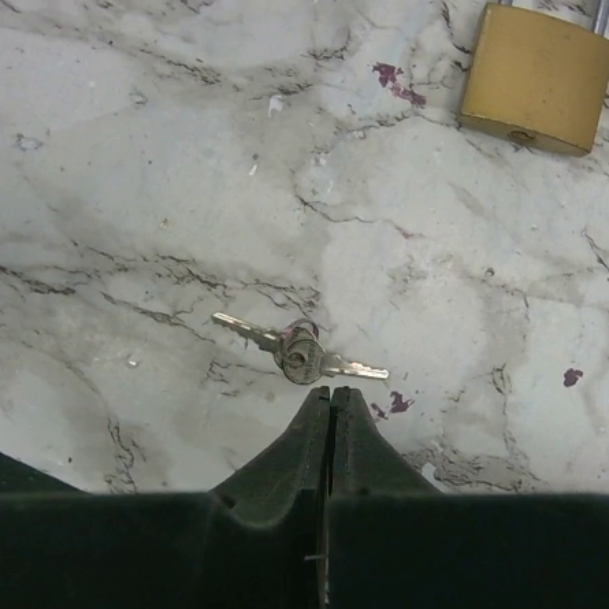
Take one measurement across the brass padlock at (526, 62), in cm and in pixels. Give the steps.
Real size ≈ 5.5 cm
Edges: (476, 50), (607, 82)
Apparent size = √((607 - 476)² + (82 - 50)²) = 135 px
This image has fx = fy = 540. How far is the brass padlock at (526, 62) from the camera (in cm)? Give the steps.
Depth = focal length × real size / apparent size = 540 × 5.5 / 135 = 22.0 cm
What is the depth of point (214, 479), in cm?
22.5
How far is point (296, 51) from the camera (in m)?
0.212
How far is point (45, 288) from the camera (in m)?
0.209
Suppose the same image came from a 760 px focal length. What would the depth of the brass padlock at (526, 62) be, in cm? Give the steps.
Depth = focal length × real size / apparent size = 760 × 5.5 / 135 = 31.0 cm
